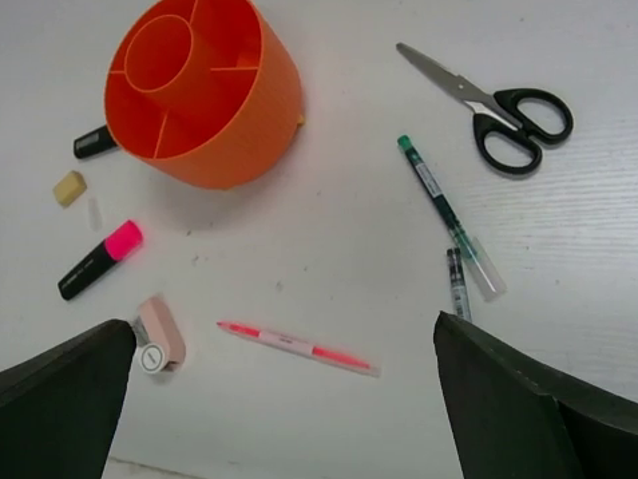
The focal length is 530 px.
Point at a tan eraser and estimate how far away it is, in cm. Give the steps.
Position in the image: (71, 186)
Endpoints: (56, 200), (82, 177)
Size in pixels = √((82 − 56)² + (200 − 177)²) = 35 px
Actual size ≈ 3.7 cm
Distance from the camera = focal length × actual size ÷ size in pixels = 530 × 3.7 ÷ 35 = 56.0 cm
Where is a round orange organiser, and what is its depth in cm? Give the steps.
Position in the image: (205, 83)
Endpoints: (164, 170), (251, 4)
Size in pixels = √((251 − 164)² + (170 − 4)²) = 187 px
Actual size ≈ 14.1 cm
Distance from the camera = focal length × actual size ÷ size in pixels = 530 × 14.1 ÷ 187 = 40.0 cm
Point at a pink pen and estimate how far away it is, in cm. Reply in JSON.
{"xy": [269, 337], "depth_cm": 42.4}
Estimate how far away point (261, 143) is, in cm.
40.4
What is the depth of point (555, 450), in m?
0.08
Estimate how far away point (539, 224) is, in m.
0.36
